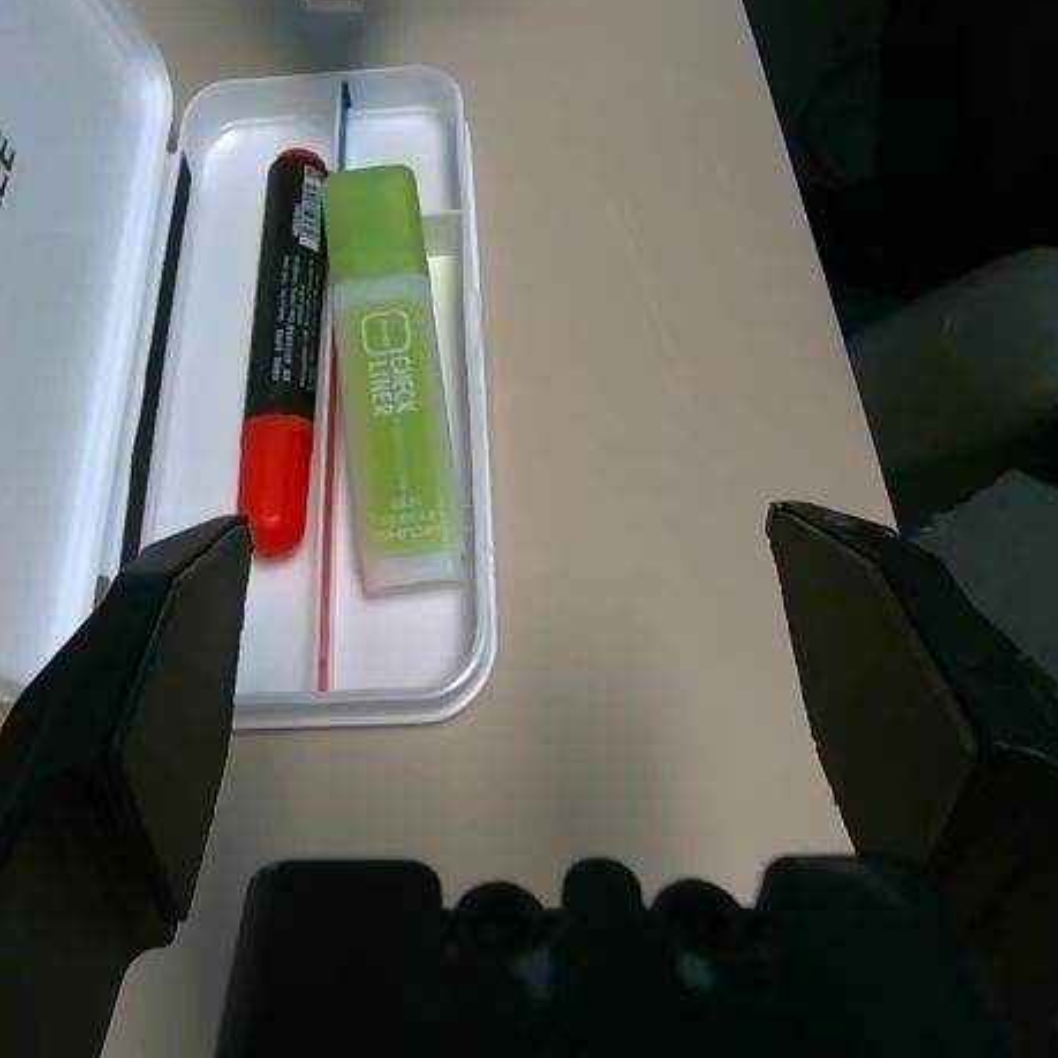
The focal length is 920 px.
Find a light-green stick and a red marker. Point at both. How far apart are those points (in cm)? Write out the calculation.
Light-green stick: pixel (388, 372), depth ≈ 22.6 cm
Red marker: pixel (282, 386), depth ≈ 22.8 cm
Offset in the image plane ≈ 2.7 cm
Depth offset = 22.8 - 22.6 = 0.2 cm
Straight-line distance = √(offset in the image plane² + depth offset²) = √(2.7² + 0.2²) = 2.7 cm
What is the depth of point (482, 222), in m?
0.268
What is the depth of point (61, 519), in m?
0.207
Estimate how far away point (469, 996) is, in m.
0.057
